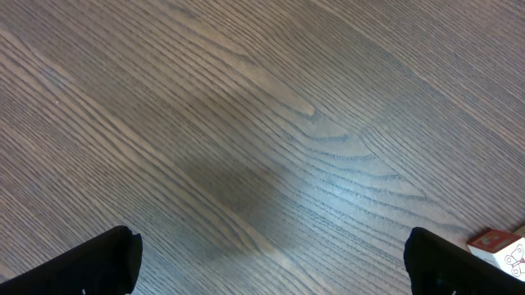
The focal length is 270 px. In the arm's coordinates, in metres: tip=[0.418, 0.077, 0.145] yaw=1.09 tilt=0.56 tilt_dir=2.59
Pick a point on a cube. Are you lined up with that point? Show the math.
Cube: pixel (498, 245)
Going straight down, the gripper lands at: (254, 200)
Gap right in the image ~ 0.207 m
Gap up in the image ~ -0.033 m
Image right, in the arm's axes = (cos(yaw), sin(yaw)) = (cos(1.09), sin(1.09)) = (0.462, 0.887)
Image up, in the arm's axes = (-sin(yaw), cos(yaw)) = (-0.887, 0.462)
Move = gap right * image right + gap up * image up = 0.207 * (0.462, 0.887) + (-0.033) * (-0.887, 0.462) = (0.125, 0.168) m
Goal = tip + move = (0.418, 0.077) + (0.125, 0.168) = (0.543, 0.245) m
Length of the move = sqrt(0.125**2 + 0.168**2) = 0.209 m
Lined up (within 0.02 m)? 0.209 >= 0.02, so no
